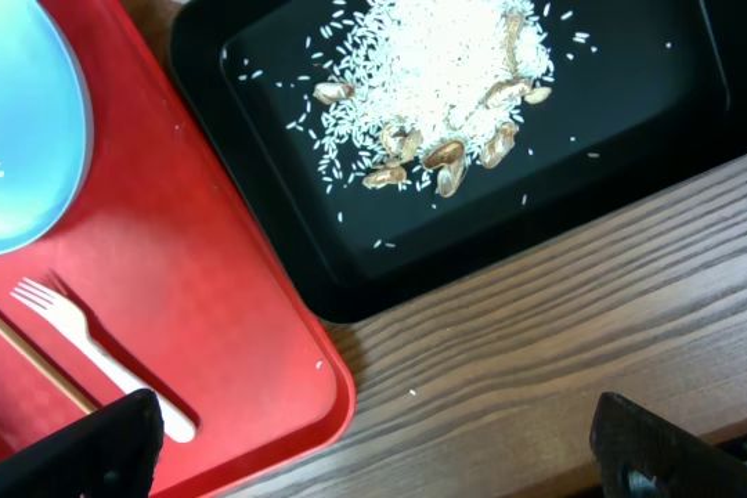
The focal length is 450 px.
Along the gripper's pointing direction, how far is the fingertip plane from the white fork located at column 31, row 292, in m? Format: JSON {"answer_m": 0.198}
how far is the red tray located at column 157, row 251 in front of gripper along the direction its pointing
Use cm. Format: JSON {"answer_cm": 19.8}
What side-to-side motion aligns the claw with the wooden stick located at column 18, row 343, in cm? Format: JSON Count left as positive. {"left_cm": 26.2}
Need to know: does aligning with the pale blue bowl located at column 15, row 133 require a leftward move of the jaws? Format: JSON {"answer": true}
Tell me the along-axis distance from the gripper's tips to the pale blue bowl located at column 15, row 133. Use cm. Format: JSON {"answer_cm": 21.3}
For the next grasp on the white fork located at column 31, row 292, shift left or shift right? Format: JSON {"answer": "left"}
